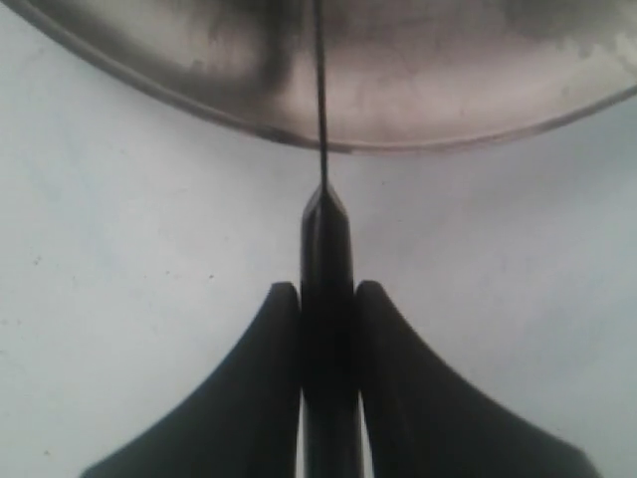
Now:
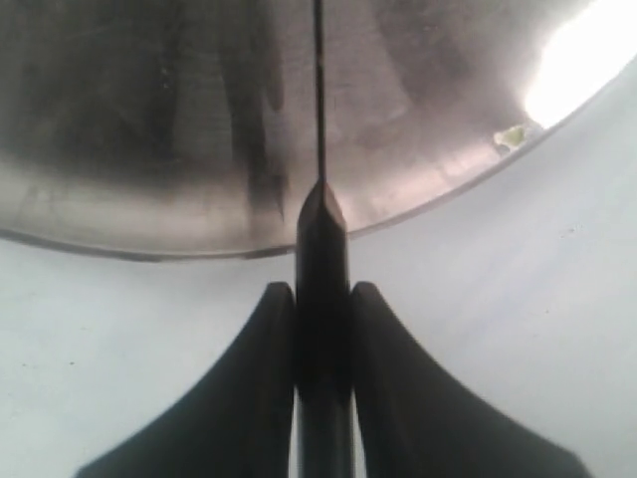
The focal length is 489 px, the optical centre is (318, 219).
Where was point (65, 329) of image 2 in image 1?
[199, 236]
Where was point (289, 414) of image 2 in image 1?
on the gripper
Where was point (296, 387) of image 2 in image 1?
on the gripper
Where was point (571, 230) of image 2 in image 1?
out of view
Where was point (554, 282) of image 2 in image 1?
out of view
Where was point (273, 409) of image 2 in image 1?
on the gripper
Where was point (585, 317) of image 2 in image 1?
out of view
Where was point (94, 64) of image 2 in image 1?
out of view
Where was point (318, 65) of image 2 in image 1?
out of view
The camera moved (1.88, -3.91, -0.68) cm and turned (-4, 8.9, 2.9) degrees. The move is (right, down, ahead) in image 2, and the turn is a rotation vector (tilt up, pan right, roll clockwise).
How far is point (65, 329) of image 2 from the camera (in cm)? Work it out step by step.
Match in image 1: (199, 236)
Lens distortion: small
With the camera's turn undone = (199, 236) rotated by (4, -8.9, -2.9) degrees = (115, 210)
Shift in y = 210 - 329 = -119 px
Pixels from centre = 210 - 219 = -9 px
Depth = (focal length * move down - pixels from centre * move ahead) / shift = (489 * (-3.91) - (-9) * (-0.68)) / (-119) = (-1911.99 - 6.12) / (-119) = -1918.11 / (-119) = 16.1 cm
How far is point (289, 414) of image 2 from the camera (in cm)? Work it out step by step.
Match in image 1: it moves with the camera, so can't triangulate
Depth ≈ 9.1 cm
